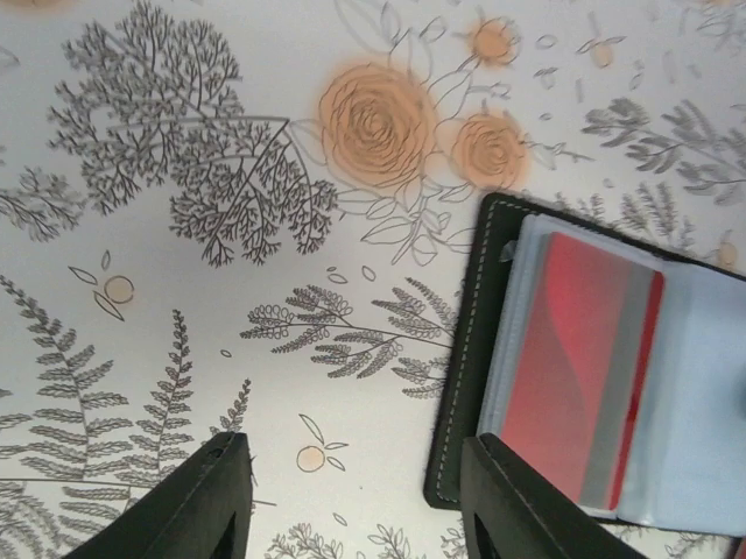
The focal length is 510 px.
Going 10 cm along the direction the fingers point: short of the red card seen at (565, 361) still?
No.
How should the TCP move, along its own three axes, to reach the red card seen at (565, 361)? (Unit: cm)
Right: 6.9 cm, then down: 2.4 cm, then forward: 6.9 cm.
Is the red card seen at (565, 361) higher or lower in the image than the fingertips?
Higher.
